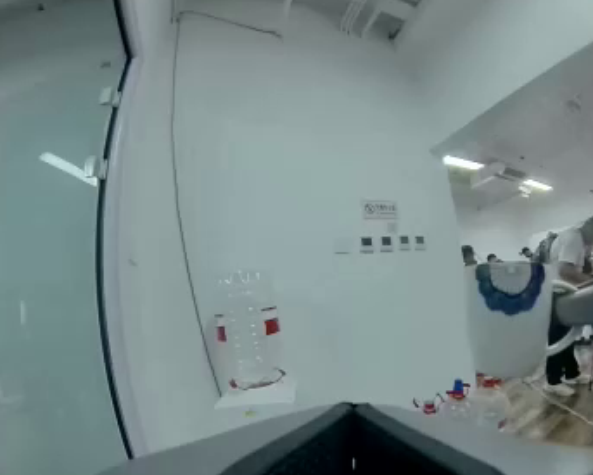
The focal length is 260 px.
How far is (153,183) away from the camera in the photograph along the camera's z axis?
1236 millimetres

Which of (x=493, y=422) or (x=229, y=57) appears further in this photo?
(x=229, y=57)

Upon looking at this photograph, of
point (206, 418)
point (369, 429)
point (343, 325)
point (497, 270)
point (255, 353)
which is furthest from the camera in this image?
point (343, 325)

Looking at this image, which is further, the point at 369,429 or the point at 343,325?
the point at 343,325

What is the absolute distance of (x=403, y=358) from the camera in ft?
4.346

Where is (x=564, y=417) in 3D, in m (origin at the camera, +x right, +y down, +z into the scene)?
(1.937, 1.273, 1.005)

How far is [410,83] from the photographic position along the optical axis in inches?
76.25

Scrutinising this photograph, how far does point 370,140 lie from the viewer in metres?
1.644

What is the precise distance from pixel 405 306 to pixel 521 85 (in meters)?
1.422

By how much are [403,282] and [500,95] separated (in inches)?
49.39

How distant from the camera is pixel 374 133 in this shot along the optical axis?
1665mm

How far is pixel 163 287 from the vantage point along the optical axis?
1133mm

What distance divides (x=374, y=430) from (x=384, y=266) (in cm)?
145.0

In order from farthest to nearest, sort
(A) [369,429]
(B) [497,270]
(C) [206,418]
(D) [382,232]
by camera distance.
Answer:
(D) [382,232]
(C) [206,418]
(B) [497,270]
(A) [369,429]

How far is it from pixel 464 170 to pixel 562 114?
1923mm

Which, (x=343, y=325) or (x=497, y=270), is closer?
(x=497, y=270)

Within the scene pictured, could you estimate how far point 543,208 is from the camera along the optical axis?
166.54 inches

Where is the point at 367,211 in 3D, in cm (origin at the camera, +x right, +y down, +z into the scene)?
(41.1, -15.9, 149.9)

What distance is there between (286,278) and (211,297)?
14.34 inches

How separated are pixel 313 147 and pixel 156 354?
134.5cm

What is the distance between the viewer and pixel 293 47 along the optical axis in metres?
1.689

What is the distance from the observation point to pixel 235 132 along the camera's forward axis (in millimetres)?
1415

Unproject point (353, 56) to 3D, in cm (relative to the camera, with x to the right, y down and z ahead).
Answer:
(38.8, -141.9, 182.5)
